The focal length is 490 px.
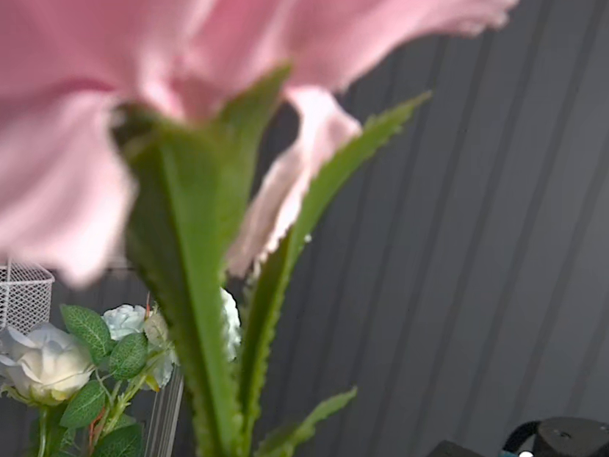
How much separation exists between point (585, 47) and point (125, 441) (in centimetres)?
67.3

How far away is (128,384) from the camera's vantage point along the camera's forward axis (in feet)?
1.206

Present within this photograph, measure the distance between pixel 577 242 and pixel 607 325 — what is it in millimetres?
104

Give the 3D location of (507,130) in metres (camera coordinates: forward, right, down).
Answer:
(0.710, 0.259, -0.112)

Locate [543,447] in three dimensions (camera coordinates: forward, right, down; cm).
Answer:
(19.5, 9.2, 8.1)

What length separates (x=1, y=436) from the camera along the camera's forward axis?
59.1 cm

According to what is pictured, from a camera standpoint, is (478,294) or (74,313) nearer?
(74,313)

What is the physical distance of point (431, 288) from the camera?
0.737 metres

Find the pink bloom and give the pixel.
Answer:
(36, 59)

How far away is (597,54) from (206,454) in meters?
0.728

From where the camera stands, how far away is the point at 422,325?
0.739m

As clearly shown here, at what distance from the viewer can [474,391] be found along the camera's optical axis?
70.7cm

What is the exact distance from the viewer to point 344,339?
785 mm

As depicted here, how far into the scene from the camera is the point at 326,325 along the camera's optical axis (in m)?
0.798

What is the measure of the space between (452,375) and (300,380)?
0.242 m

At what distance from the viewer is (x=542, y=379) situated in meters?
0.676
